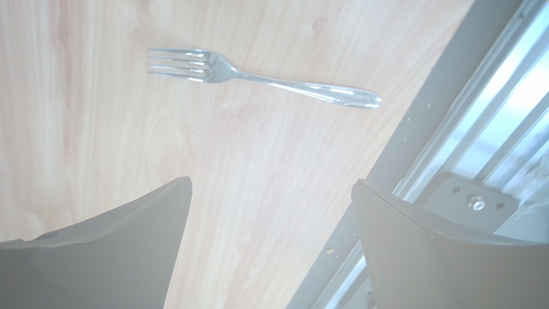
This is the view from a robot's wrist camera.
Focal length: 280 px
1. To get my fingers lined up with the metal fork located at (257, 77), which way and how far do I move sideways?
left by 0.9 cm
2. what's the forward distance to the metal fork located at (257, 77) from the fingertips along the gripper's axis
9.0 cm
